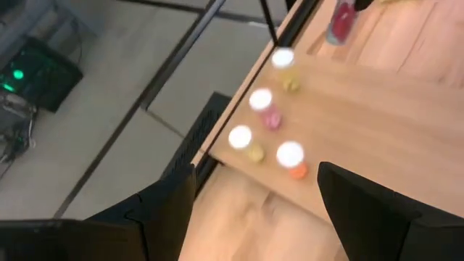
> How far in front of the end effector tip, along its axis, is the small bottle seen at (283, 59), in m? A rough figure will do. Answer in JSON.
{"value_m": 0.19}
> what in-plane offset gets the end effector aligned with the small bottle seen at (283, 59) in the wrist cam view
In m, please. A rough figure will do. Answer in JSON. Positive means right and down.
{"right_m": 0.05, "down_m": -0.04}
